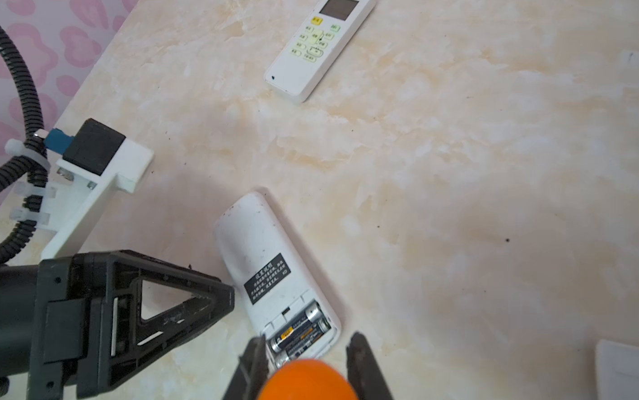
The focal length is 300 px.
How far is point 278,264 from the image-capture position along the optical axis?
0.749ft

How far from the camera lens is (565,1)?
0.793 ft

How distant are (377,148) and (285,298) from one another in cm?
13.3

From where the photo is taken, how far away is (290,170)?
10.86 inches

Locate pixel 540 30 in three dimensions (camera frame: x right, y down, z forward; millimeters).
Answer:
(172, -125, 241)

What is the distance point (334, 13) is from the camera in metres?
0.299

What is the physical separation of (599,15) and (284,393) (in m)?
0.317

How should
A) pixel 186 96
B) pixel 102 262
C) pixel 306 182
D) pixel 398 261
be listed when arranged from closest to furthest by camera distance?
pixel 102 262 → pixel 398 261 → pixel 306 182 → pixel 186 96

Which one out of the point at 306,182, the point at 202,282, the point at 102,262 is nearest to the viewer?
the point at 102,262

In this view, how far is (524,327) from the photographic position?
7.36 inches

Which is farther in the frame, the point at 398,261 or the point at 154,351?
the point at 398,261

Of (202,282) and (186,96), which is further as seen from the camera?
(186,96)

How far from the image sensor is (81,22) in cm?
49.9

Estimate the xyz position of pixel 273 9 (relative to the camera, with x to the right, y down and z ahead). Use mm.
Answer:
(-58, -221, 360)

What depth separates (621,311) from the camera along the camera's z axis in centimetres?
17.6

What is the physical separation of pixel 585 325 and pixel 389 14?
274 mm

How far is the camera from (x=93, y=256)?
0.175m

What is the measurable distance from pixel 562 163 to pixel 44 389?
1.032 feet

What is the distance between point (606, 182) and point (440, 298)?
0.121 metres

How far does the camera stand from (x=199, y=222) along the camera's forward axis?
11.46 inches

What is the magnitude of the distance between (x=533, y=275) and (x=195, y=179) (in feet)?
0.954

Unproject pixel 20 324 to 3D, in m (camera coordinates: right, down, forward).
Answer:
(-0.158, 0.061, 0.154)

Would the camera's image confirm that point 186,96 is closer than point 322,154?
No
